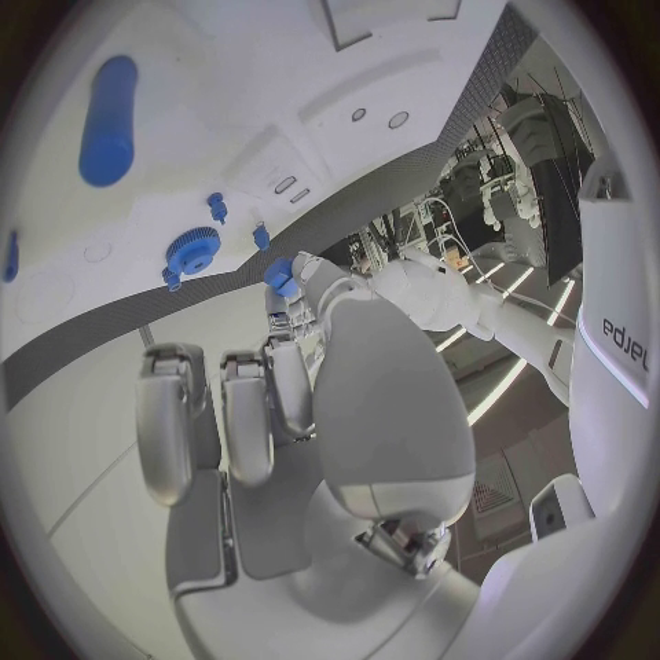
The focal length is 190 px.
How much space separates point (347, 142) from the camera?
0.138m

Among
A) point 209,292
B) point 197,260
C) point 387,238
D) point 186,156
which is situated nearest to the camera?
point 186,156

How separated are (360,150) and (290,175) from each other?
0.258ft

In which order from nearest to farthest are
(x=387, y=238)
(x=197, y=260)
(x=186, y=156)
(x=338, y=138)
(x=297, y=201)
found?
(x=186, y=156) → (x=338, y=138) → (x=197, y=260) → (x=297, y=201) → (x=387, y=238)

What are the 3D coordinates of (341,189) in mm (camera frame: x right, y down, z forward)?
(28, -178, 259)

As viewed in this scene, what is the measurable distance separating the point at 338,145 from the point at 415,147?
14.9 centimetres

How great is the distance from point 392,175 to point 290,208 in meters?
0.212

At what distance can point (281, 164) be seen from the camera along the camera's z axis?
0.133 metres

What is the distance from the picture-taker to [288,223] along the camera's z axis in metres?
0.278

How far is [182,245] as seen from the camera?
14.2 cm

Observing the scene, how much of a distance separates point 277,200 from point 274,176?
0.124 feet

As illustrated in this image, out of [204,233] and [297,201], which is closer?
[204,233]

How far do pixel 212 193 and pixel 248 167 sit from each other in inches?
1.41

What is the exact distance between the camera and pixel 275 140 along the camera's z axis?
0.109 meters

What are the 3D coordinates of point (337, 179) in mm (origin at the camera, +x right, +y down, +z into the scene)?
(17, -153, 205)

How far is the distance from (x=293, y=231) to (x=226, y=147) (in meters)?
0.246

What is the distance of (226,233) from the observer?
0.638 ft

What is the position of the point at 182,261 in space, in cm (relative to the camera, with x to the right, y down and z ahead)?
(-14.8, -5.7, 15.4)

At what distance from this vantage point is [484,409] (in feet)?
4.352

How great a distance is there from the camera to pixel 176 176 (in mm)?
84

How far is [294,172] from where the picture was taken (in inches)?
5.98

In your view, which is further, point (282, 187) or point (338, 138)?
point (282, 187)

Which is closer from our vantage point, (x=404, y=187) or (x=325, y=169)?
(x=325, y=169)
